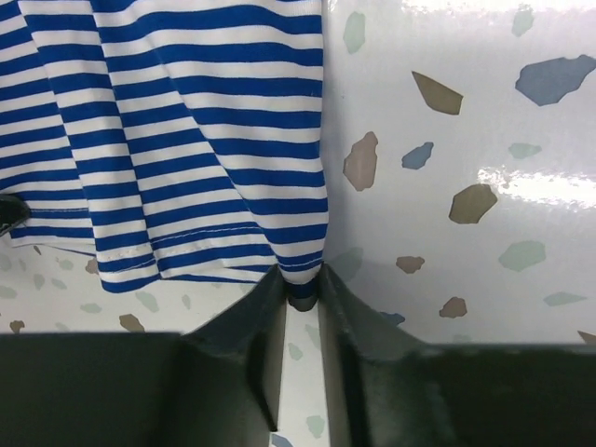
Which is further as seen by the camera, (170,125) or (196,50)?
(170,125)

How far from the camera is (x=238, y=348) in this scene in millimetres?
67

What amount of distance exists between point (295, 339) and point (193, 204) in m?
0.077

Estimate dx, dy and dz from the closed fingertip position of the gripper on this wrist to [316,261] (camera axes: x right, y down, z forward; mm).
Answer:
(5, -6, -15)

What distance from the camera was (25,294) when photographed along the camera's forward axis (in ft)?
0.758

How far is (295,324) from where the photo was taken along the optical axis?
0.168 m

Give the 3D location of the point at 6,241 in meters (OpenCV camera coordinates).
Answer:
(-0.177, 0.007, 0.215)

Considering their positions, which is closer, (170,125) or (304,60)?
(304,60)

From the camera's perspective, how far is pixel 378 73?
4.57 inches

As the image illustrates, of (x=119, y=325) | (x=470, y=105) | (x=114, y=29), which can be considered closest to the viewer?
(x=470, y=105)

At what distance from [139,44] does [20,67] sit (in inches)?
2.55

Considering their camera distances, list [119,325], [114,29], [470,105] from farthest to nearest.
[119,325] → [114,29] → [470,105]

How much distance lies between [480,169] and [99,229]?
0.149 m

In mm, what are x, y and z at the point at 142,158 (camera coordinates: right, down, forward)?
(-66, -29, 148)

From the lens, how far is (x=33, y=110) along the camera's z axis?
160mm

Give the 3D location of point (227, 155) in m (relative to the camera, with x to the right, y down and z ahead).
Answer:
(-0.027, -0.025, 0.126)

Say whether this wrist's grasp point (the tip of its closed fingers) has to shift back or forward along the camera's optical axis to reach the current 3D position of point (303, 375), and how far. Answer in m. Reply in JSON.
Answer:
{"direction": "forward", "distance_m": 0.030}

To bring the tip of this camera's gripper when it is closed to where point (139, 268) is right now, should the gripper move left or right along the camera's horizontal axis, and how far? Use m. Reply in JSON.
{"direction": "left", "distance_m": 0.072}

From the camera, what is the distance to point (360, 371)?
6.2cm

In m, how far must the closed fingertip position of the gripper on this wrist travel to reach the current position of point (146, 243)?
0.070

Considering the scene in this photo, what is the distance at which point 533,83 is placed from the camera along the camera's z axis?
4.09 inches

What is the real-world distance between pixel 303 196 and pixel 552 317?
98 millimetres

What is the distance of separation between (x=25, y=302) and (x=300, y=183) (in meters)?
0.218

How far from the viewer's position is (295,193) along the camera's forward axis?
128 millimetres

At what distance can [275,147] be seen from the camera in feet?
0.407

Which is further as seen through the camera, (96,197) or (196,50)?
(96,197)

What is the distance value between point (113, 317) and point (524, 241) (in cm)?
21.0
